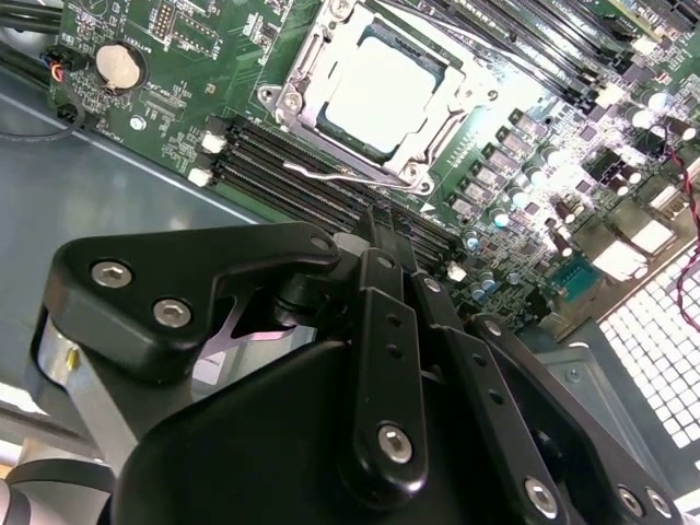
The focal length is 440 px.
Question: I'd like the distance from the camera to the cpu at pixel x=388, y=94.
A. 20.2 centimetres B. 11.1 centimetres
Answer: A. 20.2 centimetres

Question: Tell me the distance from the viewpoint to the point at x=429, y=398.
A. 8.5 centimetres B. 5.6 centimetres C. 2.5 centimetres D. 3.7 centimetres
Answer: A. 8.5 centimetres

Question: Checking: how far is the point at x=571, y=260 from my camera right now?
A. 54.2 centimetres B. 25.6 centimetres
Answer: B. 25.6 centimetres

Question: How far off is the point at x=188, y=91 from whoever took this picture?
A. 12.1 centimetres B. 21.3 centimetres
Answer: B. 21.3 centimetres

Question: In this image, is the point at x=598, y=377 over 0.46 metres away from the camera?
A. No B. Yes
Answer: A. No

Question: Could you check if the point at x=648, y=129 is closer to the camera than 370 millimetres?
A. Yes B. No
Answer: A. Yes

